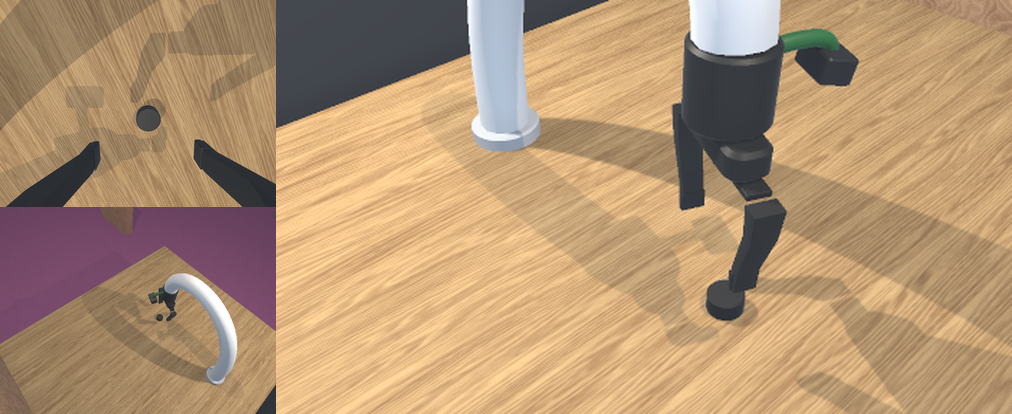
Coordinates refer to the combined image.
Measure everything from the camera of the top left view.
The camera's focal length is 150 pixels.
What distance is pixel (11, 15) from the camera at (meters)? Its depth is about 0.215m.
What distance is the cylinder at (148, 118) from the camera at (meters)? Its depth is about 0.227m.
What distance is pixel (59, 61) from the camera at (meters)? Its depth is about 0.229m.
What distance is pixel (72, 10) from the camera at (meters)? Its depth is about 0.213m.
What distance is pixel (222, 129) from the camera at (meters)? Its depth is about 0.252m.
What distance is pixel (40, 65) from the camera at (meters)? Its depth is about 0.231m.
